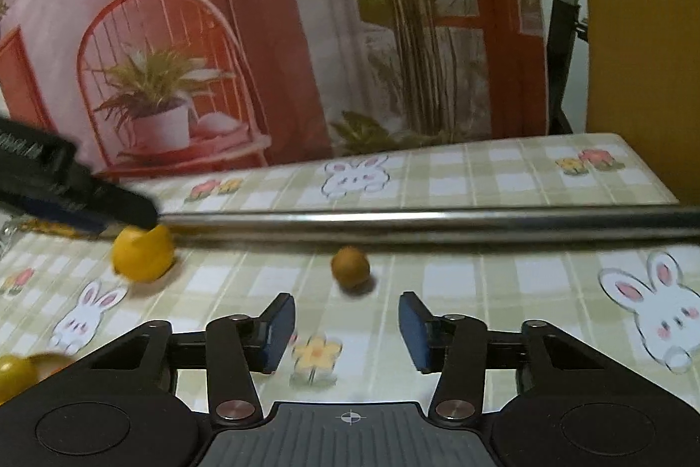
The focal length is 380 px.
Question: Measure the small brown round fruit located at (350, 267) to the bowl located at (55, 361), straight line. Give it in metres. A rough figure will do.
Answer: Going straight from the small brown round fruit located at (350, 267) to the bowl located at (55, 361) covers 0.25 metres.

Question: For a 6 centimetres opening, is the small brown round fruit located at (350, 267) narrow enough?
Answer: Yes

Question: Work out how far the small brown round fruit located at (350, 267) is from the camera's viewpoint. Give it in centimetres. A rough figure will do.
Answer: The small brown round fruit located at (350, 267) has a depth from the camera of 25 centimetres.

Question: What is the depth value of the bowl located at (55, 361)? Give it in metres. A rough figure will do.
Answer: The depth of the bowl located at (55, 361) is 0.21 metres.

